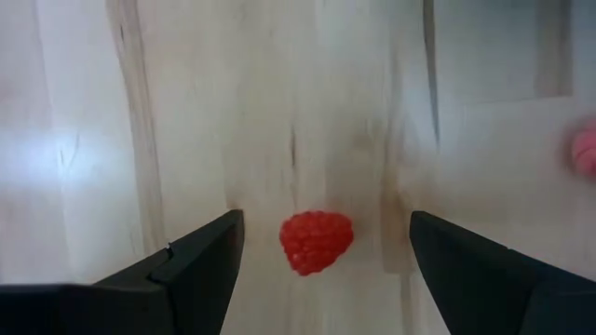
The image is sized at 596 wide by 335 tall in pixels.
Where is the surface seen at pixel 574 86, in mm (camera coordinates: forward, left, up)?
(110, -101, 31)

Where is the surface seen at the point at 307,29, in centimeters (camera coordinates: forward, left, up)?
(12.9, -0.3, 6.1)

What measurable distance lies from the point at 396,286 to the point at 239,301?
7.3 centimetres

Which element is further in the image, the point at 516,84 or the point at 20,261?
the point at 20,261

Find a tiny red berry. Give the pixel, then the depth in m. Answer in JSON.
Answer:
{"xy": [317, 243], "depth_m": 0.122}

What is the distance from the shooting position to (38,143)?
0.160 meters

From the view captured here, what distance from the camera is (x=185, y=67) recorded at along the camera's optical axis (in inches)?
5.55

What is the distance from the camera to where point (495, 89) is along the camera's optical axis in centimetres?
11.6

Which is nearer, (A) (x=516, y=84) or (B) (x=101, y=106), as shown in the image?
(A) (x=516, y=84)

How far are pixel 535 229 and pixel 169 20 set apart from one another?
18.3 centimetres

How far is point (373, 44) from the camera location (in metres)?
0.125

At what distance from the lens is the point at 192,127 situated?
0.142 metres

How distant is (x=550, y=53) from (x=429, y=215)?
0.257ft

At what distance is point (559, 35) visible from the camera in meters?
0.111

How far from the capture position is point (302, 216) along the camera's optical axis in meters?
0.129

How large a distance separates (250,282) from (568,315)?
0.118 m

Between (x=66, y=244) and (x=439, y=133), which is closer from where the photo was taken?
(x=439, y=133)

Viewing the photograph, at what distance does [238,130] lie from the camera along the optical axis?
13.8 cm
